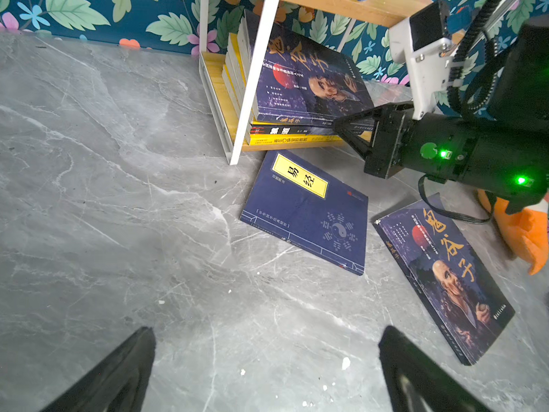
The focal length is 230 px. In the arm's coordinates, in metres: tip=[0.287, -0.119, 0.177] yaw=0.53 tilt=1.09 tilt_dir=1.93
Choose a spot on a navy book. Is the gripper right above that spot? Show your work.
Navy book: at (301, 204)
Where the gripper would land: (214, 363)
Offset right in the image ≈ 0.102 m
Offset up in the image ≈ 0.186 m
Image right, in the arm's axes = (cos(yaw), sin(yaw)) = (cos(0.53), sin(0.53)) = (0.863, 0.506)
Image up, in the arm's axes = (-sin(yaw), cos(yaw)) = (-0.506, 0.863)
Move = offset right × image right + offset up × image up = 0.102 × (0.863, 0.506) + 0.186 × (-0.506, 0.863) = (-0.006, 0.212) m
Goal = tip + move = (0.287, -0.119) + (-0.006, 0.212) = (0.281, 0.093) m
Distance to move = √((-0.006)² + 0.212²) = 0.212 m
Lined up (within 0.02 m)? 0.212 ≥ 0.02, so no
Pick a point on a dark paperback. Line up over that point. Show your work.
Dark paperback: at (468, 306)
Where the gripper would land: (214, 363)
Offset right in the image ≈ 0.366 m
Offset up in the image ≈ 0.067 m
Image right, in the arm's axes = (cos(yaw), sin(yaw)) = (cos(0.53), sin(0.53)) = (0.863, 0.506)
Image up, in the arm's axes = (-sin(yaw), cos(yaw)) = (-0.506, 0.863)
Move = offset right × image right + offset up × image up = 0.366 × (0.863, 0.506) + 0.067 × (-0.506, 0.863) = (0.282, 0.243) m
Goal = tip + move = (0.287, -0.119) + (0.282, 0.243) = (0.569, 0.124) m
Distance to move = √(0.282² + 0.243²) = 0.372 m
Lined up already (within 0.02 m)? 0.372 ≥ 0.02, so no
